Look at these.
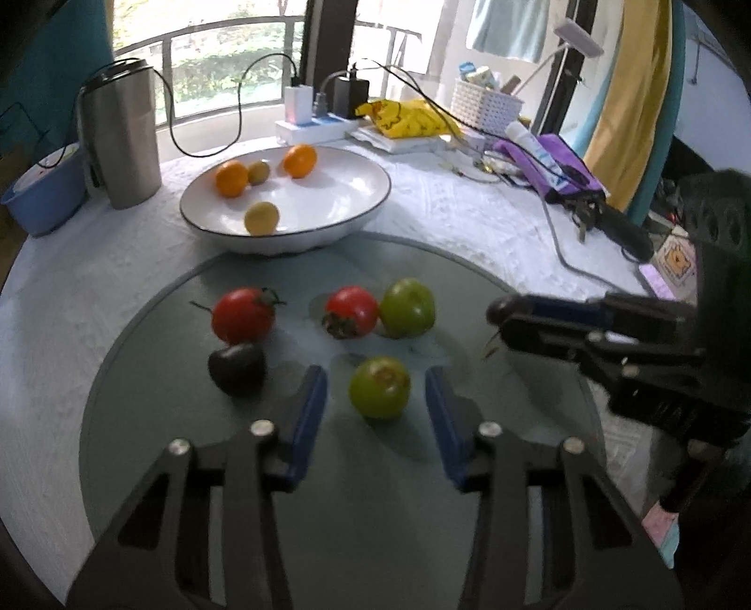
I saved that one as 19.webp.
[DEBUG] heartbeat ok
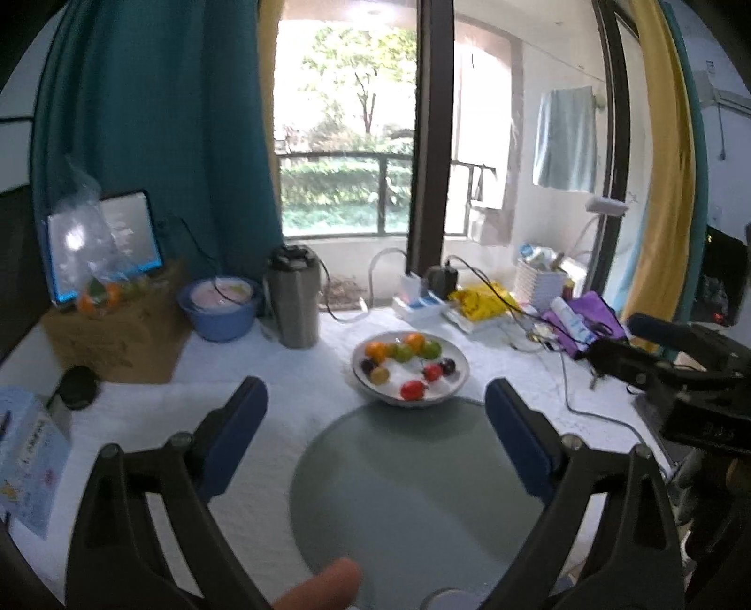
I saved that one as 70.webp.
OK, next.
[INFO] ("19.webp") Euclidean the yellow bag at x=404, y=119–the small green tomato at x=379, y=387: 35 cm
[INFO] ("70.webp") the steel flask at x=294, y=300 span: 18 cm
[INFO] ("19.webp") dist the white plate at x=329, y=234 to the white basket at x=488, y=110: 39 cm
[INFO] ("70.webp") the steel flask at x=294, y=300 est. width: 9 cm
